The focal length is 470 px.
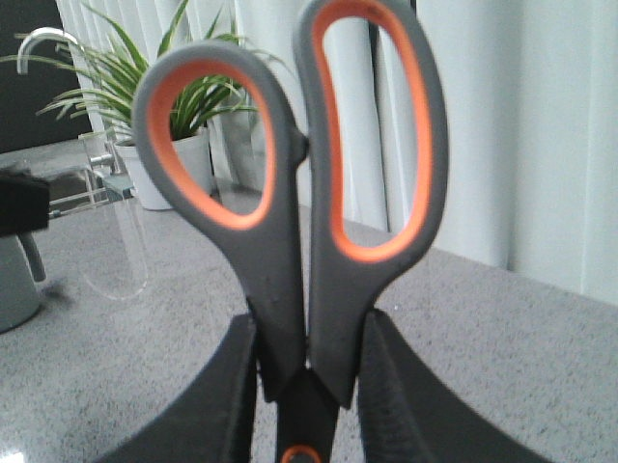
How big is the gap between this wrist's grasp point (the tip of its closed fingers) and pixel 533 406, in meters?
0.292

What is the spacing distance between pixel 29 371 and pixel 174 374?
0.501 ft

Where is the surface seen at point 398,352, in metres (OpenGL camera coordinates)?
(0.017, -0.025, -0.092)

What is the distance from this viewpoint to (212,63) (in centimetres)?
9.5

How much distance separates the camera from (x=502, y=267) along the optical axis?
55.4 centimetres

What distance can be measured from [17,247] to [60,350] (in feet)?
0.471

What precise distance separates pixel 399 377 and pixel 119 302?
0.556 meters

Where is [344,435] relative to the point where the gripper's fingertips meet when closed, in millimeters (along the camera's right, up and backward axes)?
(22, -119, -218)

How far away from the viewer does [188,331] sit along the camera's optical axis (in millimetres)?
492

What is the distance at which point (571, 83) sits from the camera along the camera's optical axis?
0.438 m

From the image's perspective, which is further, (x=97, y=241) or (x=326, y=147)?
(x=97, y=241)

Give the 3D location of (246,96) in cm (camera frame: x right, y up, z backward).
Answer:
(-11.9, 22.4, -85.3)

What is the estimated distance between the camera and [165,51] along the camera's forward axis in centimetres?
94.2

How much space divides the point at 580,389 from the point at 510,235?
22.4 centimetres

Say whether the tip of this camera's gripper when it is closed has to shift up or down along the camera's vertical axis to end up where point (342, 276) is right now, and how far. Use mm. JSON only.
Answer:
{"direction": "up", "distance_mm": 20}

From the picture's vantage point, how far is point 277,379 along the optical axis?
0.354ft

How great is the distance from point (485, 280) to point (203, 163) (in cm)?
60.6

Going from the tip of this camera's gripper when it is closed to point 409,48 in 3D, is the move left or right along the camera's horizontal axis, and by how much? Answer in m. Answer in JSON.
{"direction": "right", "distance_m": 0.020}

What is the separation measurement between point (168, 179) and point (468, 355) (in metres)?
0.366

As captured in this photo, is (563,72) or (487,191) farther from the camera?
(487,191)

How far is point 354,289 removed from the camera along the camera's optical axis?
4.09 inches

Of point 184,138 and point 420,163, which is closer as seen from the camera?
point 420,163

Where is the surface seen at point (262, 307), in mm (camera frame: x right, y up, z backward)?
(-11, -19, -104)

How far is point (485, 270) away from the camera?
54.0 centimetres

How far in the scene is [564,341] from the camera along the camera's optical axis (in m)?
0.406

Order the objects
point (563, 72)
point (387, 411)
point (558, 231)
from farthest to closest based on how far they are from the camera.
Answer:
1. point (558, 231)
2. point (563, 72)
3. point (387, 411)

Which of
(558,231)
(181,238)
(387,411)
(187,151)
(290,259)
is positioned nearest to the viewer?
(387,411)
